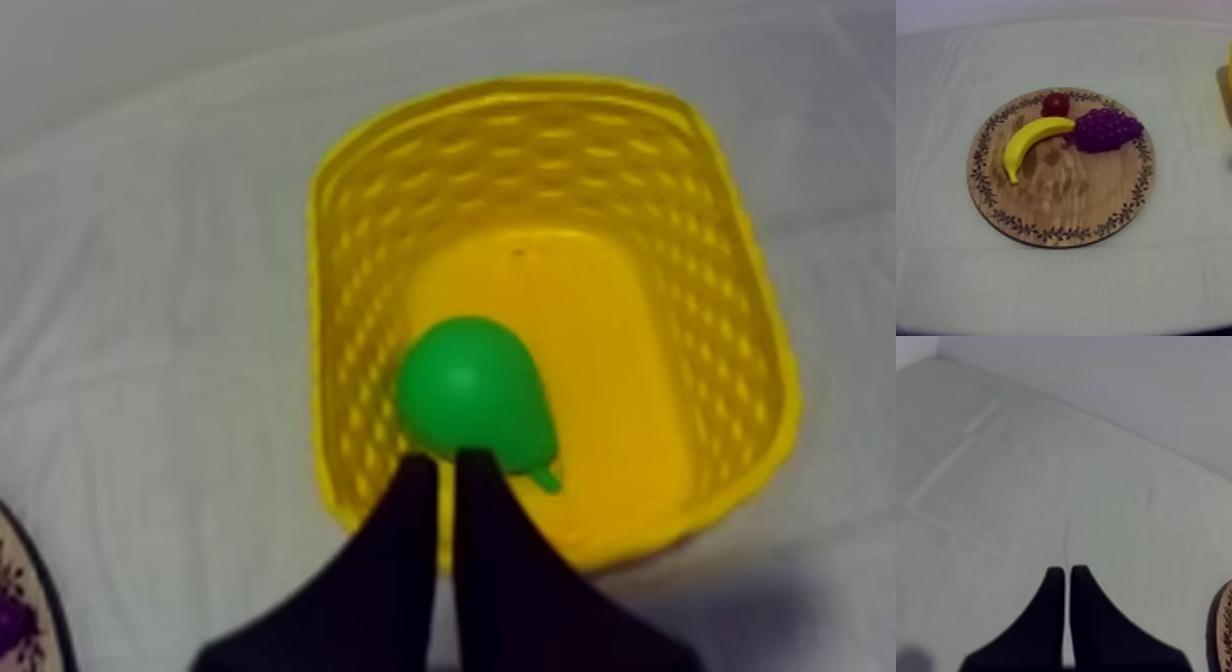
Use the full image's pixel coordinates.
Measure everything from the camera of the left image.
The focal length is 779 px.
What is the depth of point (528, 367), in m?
0.331
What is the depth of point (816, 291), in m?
0.398
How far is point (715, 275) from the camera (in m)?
0.341
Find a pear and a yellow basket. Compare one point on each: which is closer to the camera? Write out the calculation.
Pear: pixel (472, 391), depth ≈ 31.8 cm
Yellow basket: pixel (541, 90), depth ≈ 35.3 cm
Compare the depths: 31.8 < 35.3
Answer: pear
